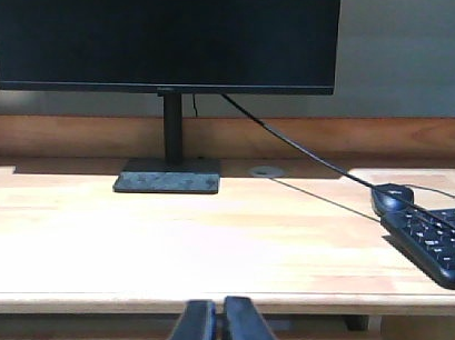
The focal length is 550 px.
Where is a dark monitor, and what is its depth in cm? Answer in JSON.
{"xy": [169, 25], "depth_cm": 89.2}
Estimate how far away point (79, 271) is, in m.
0.64
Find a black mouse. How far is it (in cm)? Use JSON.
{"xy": [385, 202], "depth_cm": 81.1}
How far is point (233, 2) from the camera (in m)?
0.88
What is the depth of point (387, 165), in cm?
110.5
